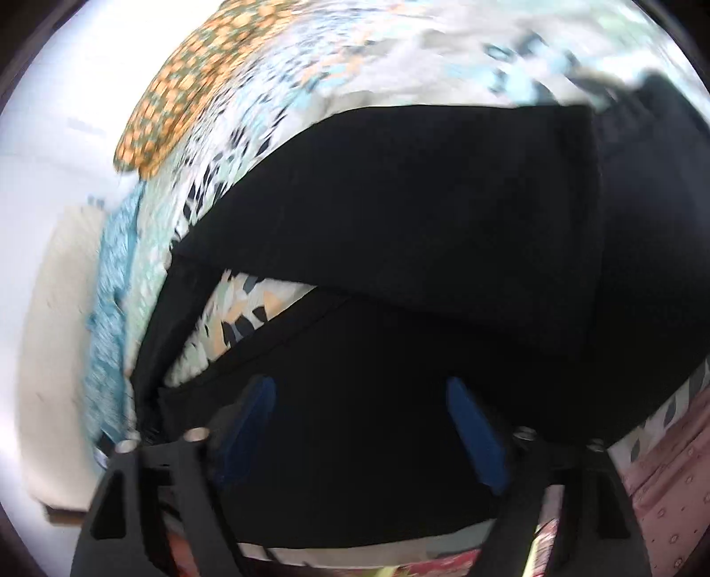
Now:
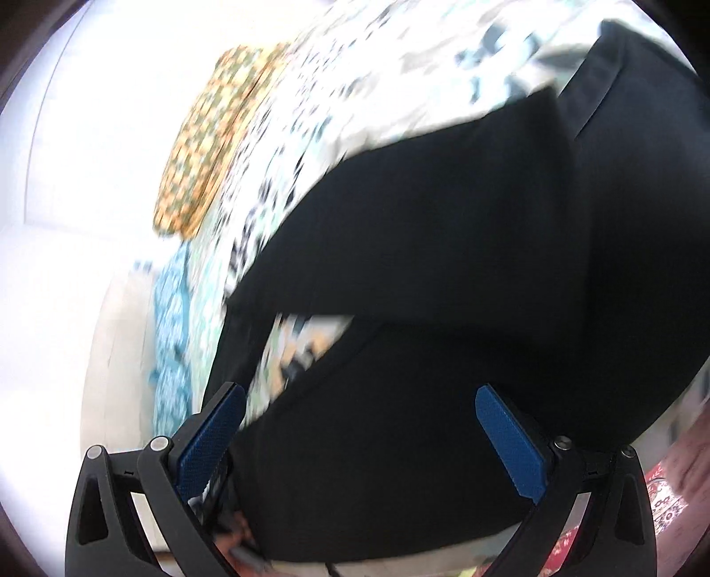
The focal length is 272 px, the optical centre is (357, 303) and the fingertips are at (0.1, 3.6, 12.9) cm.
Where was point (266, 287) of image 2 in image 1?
[221, 238]
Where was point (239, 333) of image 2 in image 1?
[184, 284]
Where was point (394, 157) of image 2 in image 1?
[396, 123]
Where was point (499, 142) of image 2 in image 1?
[523, 138]
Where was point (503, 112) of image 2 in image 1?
[534, 110]
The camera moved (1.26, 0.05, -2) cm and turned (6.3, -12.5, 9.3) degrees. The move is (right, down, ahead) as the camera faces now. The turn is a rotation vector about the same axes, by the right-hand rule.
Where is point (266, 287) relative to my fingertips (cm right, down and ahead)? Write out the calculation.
Same point in image 1: (221, 238)
Lens distortion: too large to triangulate
Depth ≈ 27.8 cm
Right of the camera ≈ -9.8 cm
Down from the camera ≈ -1.7 cm
Offset = (right, down, depth) - fingertips = (-9.8, -1.7, 27.8) - (0.1, 3.6, 12.9) = (-9.9, -5.3, 14.9) cm
Between the fingers? no
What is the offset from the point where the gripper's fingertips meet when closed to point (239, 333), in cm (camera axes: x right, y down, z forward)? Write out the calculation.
Same point in image 1: (184, 284)
Lens distortion: too large to triangulate
Depth ≈ 32.6 cm
Right of the camera ≈ -15.3 cm
Down from the camera ≈ 3.9 cm
Offset = (right, down, depth) - fingertips = (-15.3, 3.9, 32.6) - (0.1, 3.6, 12.9) = (-15.4, 0.3, 19.7) cm
Between the fingers? no
